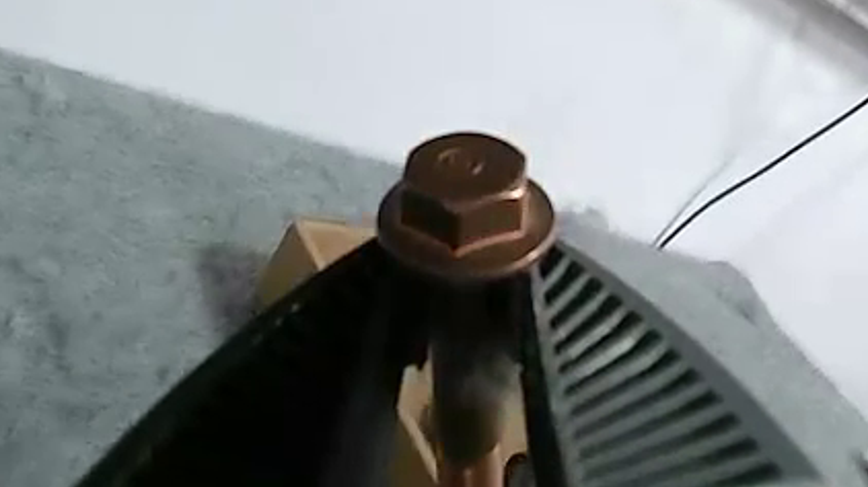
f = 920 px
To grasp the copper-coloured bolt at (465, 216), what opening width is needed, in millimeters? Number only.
22
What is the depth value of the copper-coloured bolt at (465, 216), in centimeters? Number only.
11.4
